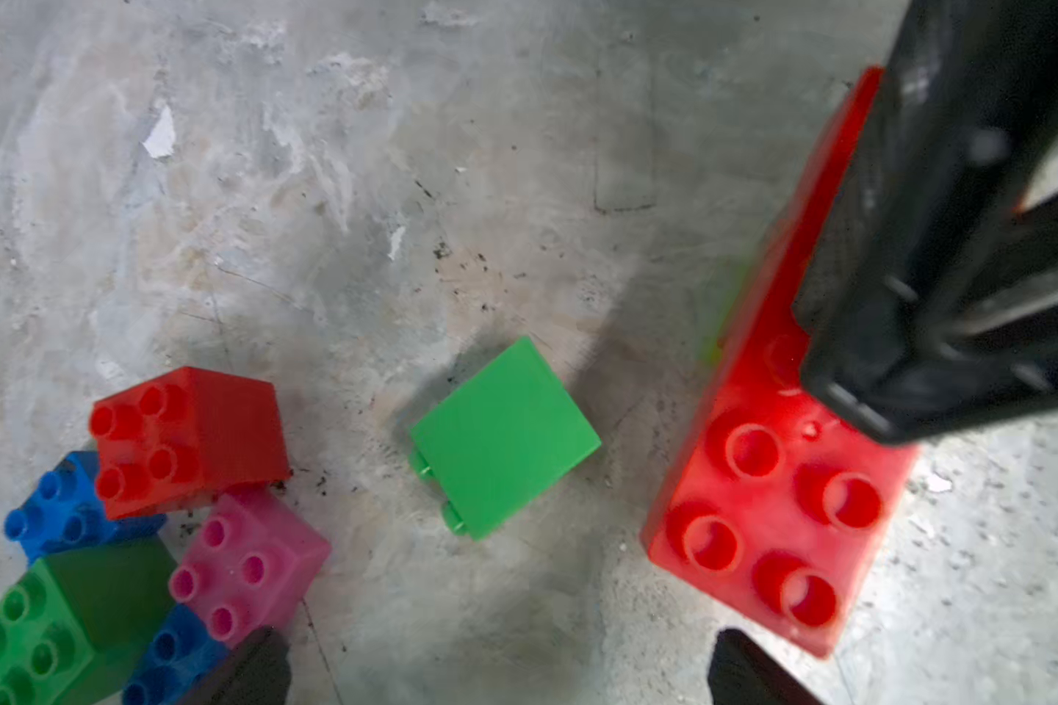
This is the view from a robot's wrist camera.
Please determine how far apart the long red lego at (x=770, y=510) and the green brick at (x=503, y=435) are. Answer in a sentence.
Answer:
A string stretched from the long red lego to the green brick would measure 5.8 cm.
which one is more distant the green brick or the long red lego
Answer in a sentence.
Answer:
In terms of distance to the camera, between the green brick and the long red lego the larger belongs to the green brick.
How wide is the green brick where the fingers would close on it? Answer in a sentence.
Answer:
A grasp on the green brick requires a jaw opening of about 3.9 cm.
